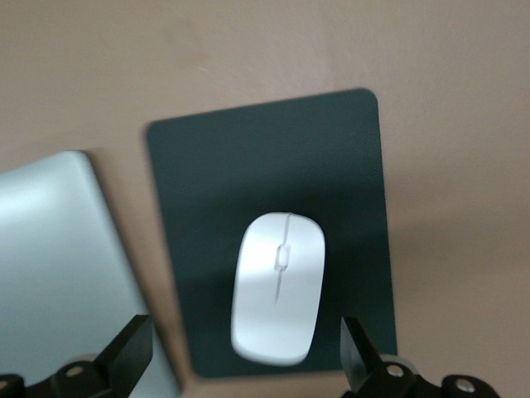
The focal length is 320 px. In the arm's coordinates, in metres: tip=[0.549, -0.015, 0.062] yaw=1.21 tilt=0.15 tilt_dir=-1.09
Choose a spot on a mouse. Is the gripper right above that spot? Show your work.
Mouse: pixel (282, 250)
Spot straight below the gripper: (262, 272)
Error right in the image ≈ 0.014 m
Error up in the image ≈ 0.016 m
Image right, in the arm's axes = (cos(yaw), sin(yaw)) = (cos(1.21), sin(1.21)) = (0.353, 0.936)
Image up, in the arm's axes = (-sin(yaw), cos(yaw)) = (-0.936, 0.353)
Move = error right × image right + error up × image up = 0.014 × (0.353, 0.936) + 0.016 × (-0.936, 0.353) = (-0.010, 0.019) m
Goal = tip + move = (0.549, -0.015) + (-0.010, 0.019) = (0.539, 0.004) m
Distance to move = √((-0.010)² + 0.019²) = 0.021 m
Lined up (within 0.02 m)? 0.021 ≥ 0.02, so no
